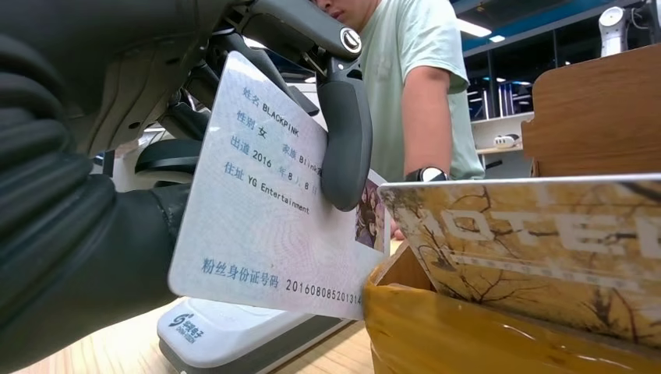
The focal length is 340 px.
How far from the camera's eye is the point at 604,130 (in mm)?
156

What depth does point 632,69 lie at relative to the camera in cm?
14.5

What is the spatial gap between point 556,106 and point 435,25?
55.9 cm

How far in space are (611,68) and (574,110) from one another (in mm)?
22

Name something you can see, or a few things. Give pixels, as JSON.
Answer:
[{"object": "pale laminated ID card", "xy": [265, 202]}]

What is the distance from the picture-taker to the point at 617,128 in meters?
0.152

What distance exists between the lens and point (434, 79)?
0.611 m

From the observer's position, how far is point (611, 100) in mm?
152

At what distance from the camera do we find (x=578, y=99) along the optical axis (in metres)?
0.160

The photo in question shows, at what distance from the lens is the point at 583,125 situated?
161 mm

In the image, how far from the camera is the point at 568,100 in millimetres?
163

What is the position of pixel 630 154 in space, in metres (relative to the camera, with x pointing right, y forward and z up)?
(0.136, 0.151, 0.016)

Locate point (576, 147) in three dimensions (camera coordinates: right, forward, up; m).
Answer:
(0.122, 0.165, 0.021)
